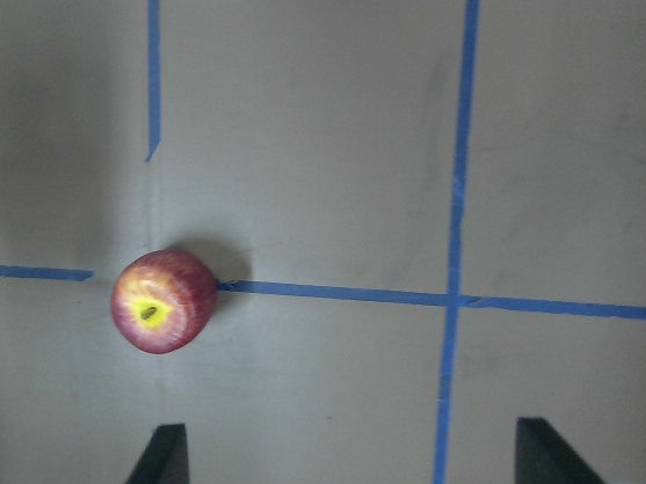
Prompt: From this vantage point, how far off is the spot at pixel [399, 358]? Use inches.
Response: 17.3

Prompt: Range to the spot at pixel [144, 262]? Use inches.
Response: 15.8

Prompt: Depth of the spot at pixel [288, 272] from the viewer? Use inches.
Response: 17.2

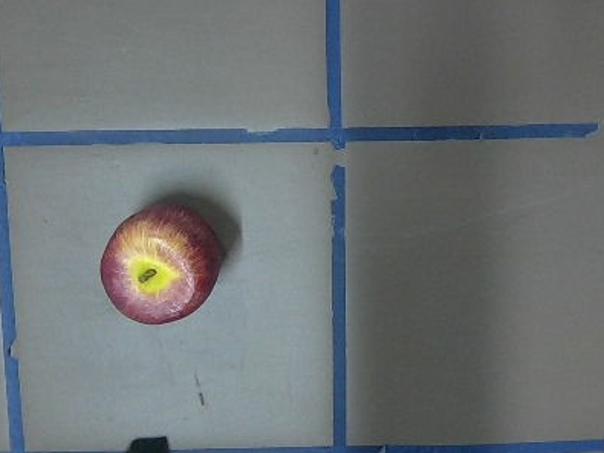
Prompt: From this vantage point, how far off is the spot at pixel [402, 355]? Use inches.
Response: 20.6

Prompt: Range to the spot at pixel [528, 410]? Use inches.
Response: 20.9

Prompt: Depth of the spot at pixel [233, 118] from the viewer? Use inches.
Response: 19.4

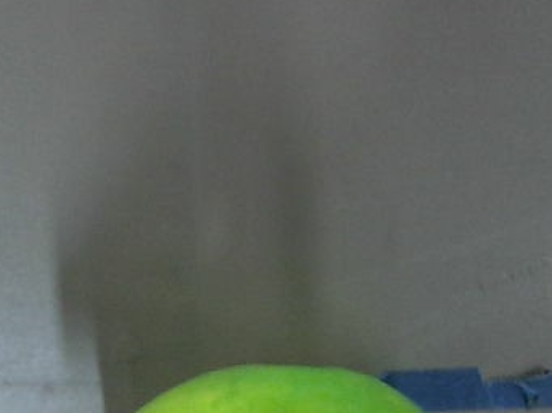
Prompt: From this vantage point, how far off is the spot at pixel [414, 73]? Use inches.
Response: 6.0

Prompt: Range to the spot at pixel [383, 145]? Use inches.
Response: 6.0

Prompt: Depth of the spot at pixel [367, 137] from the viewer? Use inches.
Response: 6.0

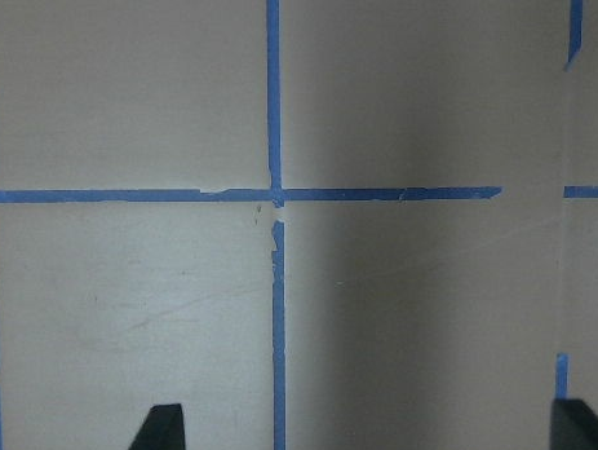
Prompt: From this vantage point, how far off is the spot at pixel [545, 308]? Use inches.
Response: 19.6

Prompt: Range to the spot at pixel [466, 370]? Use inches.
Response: 19.9

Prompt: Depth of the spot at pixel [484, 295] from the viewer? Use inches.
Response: 19.6

